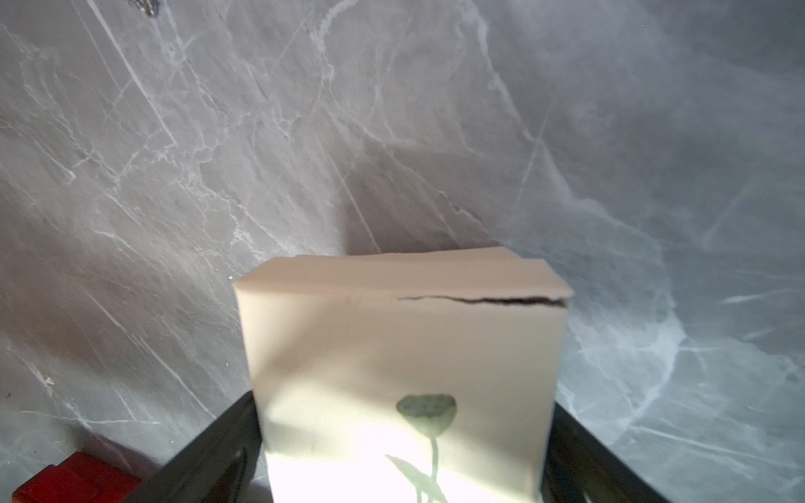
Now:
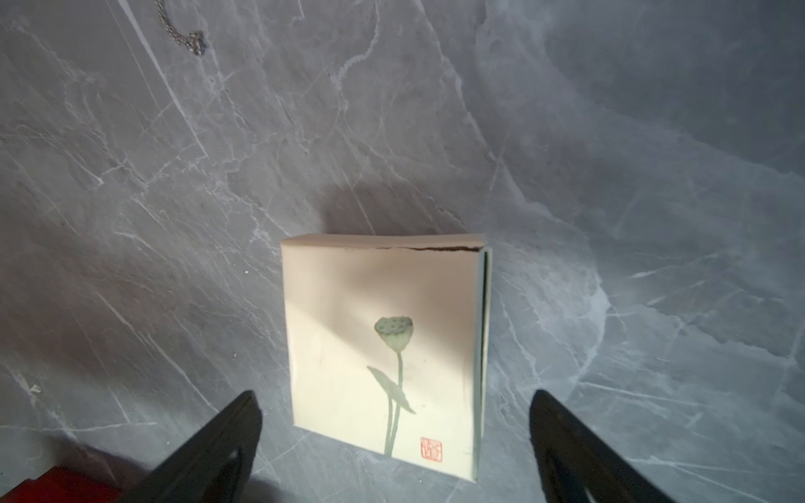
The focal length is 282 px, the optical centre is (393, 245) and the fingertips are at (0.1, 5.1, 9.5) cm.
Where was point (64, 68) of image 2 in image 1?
[17, 44]
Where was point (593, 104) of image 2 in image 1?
[688, 50]
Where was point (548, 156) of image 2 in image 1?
[610, 134]
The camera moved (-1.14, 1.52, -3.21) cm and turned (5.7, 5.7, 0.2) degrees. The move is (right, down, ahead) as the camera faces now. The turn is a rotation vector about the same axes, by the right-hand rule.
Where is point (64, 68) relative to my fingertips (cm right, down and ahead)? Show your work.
Same point in image 1: (17, 44)
Lens distortion: small
With the camera's turn undone = (17, 44) rotated by (-5.7, -5.7, -0.2) degrees = (-42, 59)
Shift in x = -42 − 64 = -106 px
Pixels from centre = -42 − 393 = -435 px
Depth = (focal length × move right − pixels from centre × move ahead) ÷ shift = (282 × (-1.14) − (-435) × (-3.21)) ÷ (-106) = (-321.48 − 1396.35) ÷ (-106) = -1717.83 ÷ (-106) = 16.2 cm
Right of the camera ≈ -19.0 cm
Down from the camera ≈ -9.5 cm
From the fingertips = (right, down, depth) − fingertips = (-19.0, -9.5, 16.2) − (0.1, 5.1, 9.5) = (-19.1, -14.6, 6.7) cm
Between the fingers? no
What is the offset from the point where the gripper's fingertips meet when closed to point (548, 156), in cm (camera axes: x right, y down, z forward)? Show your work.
Same point in image 1: (610, 134)
Lens distortion: small, but non-square pixels can throw off triangulation
Depth by eye ≈ 14.3 cm
Right of the camera ≈ 7.8 cm
Down from the camera ≈ -4.2 cm
From the fingertips = (right, down, depth) − fingertips = (7.8, -4.2, 14.3) − (0.1, 5.1, 9.5) = (7.7, -9.3, 4.8) cm
Between the fingers? no
